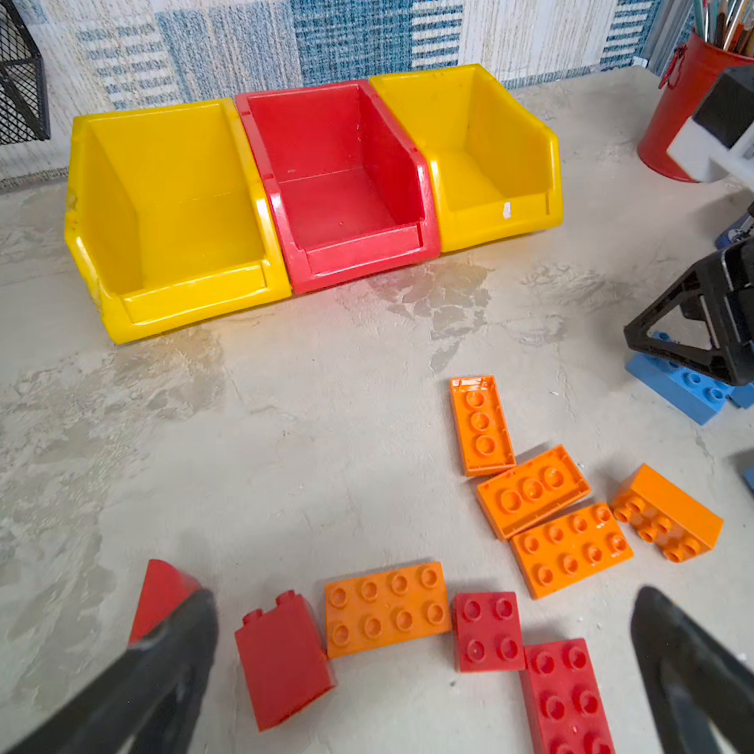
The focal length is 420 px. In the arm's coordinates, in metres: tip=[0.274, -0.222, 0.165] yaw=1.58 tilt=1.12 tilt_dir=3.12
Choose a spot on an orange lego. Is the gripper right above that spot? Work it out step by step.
Orange lego: pixel (386, 608)
Spot straight below the gripper: (400, 664)
Error right in the picture ≈ -0.008 m
Error up in the picture ≈ 0.022 m
Picture right, in the arm's axes = (cos(yaw), sin(yaw)) = (cos(1.58), sin(1.58)) = (-0.009, 1.000)
Picture up, in the arm's axes = (-sin(yaw), cos(yaw)) = (-1.000, -0.009)
Move = error right × picture right + error up × picture up = -0.008 × (-0.009, 1.000) + 0.022 × (-1.000, -0.009) = (-0.022, -0.008) m
Target = tip + move = (0.274, -0.222) + (-0.022, -0.008) = (0.252, -0.230) m
Length of the move = √((-0.022)² + (-0.008)²) = 0.023 m
Lined up (within 0.02 m)? 0.023 ≥ 0.02, so no
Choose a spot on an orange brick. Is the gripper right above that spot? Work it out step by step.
Orange brick: pixel (574, 545)
Spot straight below the gripper: (400, 664)
Error right in the picture ≈ 0.099 m
Error up in the picture ≈ 0.052 m
Picture right, in the arm's axes = (cos(yaw), sin(yaw)) = (cos(1.58), sin(1.58)) = (-0.009, 1.000)
Picture up, in the arm's axes = (-sin(yaw), cos(yaw)) = (-1.000, -0.009)
Move = error right × picture right + error up × picture up = 0.099 × (-0.009, 1.000) + 0.052 × (-1.000, -0.009) = (-0.053, 0.099) m
Target = tip + move = (0.274, -0.222) + (-0.053, 0.099) = (0.221, -0.123) m
Length of the move = √((-0.053)² + 0.099²) = 0.112 m
Lined up (within 0.02 m)? 0.112 ≥ 0.02, so no
